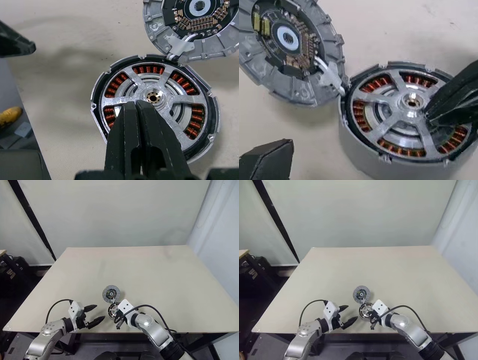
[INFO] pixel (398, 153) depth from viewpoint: 149 mm.
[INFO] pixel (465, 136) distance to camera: 159 mm.
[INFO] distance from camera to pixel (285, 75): 147 mm.
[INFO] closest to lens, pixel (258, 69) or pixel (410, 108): Pixel (258, 69).
